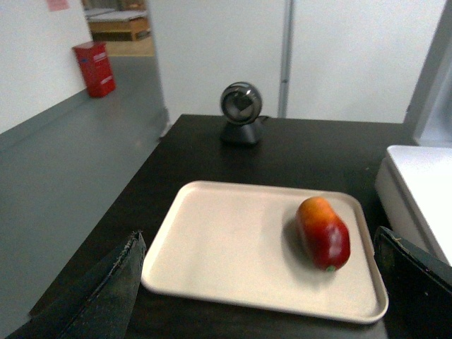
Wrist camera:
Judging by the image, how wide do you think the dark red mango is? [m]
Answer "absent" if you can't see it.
0.060 m
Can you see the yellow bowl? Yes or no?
no
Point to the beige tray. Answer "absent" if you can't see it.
column 226, row 247
